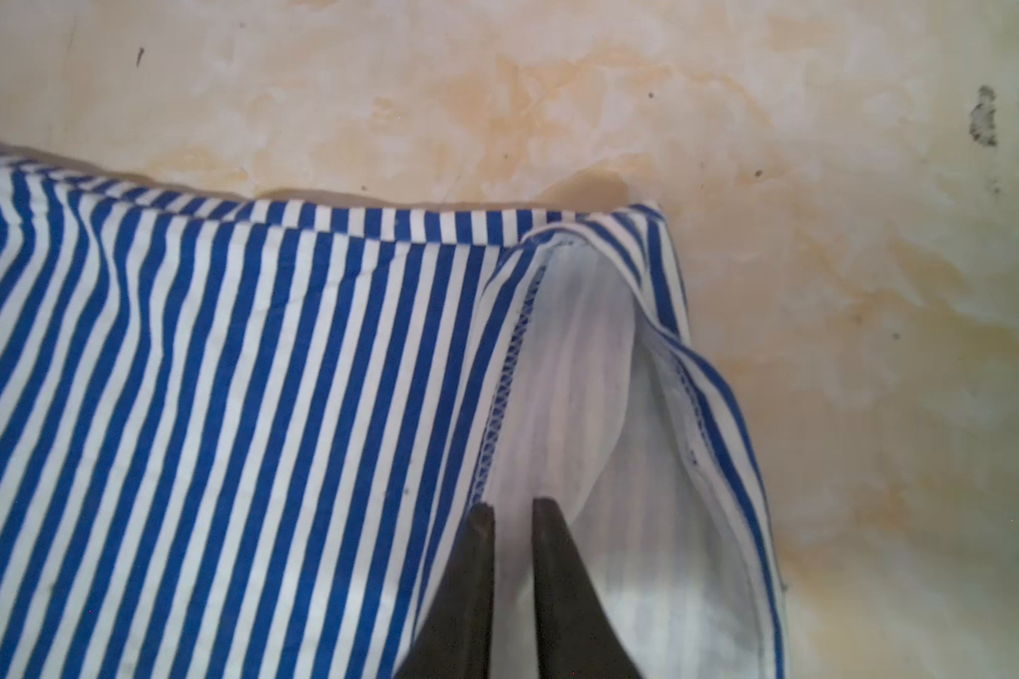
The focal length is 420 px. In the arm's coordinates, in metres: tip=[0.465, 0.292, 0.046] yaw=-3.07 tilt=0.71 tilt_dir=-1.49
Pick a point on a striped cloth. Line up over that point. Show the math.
Striped cloth: pixel (217, 393)
Spot straight below the gripper: (507, 527)
Gap right in the image ≈ -0.088 m
Gap up in the image ≈ 0.030 m
Image right, in the arm's axes = (cos(yaw), sin(yaw)) = (cos(-3.07), sin(-3.07)) = (-0.997, -0.072)
Image up, in the arm's axes = (-sin(yaw), cos(yaw)) = (0.072, -0.997)
Move = gap right × image right + gap up × image up = -0.088 × (-0.997, -0.072) + 0.030 × (0.072, -0.997) = (0.090, -0.024) m
New position = tip + move = (0.465, 0.292) + (0.090, -0.024) = (0.555, 0.268) m
Length of the move = √(0.090² + (-0.024)²) = 0.093 m
Lined up to begin with (within 0.02 m)? 0.093 ≥ 0.02, so no
